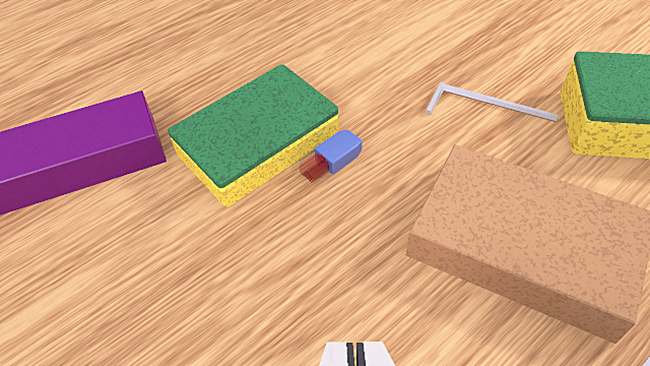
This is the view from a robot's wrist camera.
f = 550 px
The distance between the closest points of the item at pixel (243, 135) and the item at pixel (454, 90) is 6.0 centimetres.
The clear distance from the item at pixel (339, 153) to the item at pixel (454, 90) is 5.4 centimetres.
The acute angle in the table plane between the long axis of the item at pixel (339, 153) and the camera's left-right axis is 42°.
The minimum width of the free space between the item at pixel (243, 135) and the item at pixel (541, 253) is 7.5 centimetres.
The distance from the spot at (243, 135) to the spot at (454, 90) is 15.1 centimetres.
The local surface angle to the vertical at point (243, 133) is 90°.
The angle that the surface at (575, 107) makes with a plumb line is 0°.
